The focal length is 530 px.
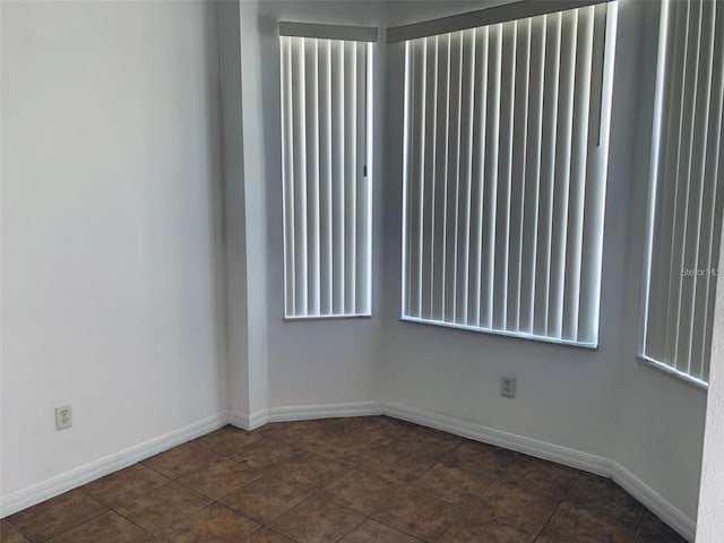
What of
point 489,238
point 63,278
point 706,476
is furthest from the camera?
point 489,238

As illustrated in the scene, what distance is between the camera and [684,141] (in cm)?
204

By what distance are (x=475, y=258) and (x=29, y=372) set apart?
6.99ft

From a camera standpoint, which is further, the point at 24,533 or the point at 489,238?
the point at 489,238

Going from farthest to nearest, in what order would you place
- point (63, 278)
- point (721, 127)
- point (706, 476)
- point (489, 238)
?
point (489, 238), point (63, 278), point (721, 127), point (706, 476)

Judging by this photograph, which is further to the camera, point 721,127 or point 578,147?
point 578,147

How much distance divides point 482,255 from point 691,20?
132 cm

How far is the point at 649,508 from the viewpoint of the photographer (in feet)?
7.30

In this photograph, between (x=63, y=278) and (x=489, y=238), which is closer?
(x=63, y=278)

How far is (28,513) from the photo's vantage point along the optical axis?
7.09 feet

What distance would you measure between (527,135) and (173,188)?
1.80 meters

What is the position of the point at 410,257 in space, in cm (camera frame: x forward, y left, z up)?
(304, -28, 8)

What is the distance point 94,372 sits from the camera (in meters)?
2.42

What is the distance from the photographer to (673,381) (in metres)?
2.11

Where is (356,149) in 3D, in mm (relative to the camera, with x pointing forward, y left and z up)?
(3020, 29, 697)

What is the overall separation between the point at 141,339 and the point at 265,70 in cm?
157

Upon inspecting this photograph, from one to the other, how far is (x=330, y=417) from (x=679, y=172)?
7.23 ft

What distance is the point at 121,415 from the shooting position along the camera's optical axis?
2.56m

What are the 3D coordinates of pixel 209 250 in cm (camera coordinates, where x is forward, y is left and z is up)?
(292, 84, 12)

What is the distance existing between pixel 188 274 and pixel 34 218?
0.82 meters

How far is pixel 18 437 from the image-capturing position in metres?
2.15

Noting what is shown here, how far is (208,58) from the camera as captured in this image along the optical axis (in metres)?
2.82

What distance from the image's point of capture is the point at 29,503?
7.22 ft
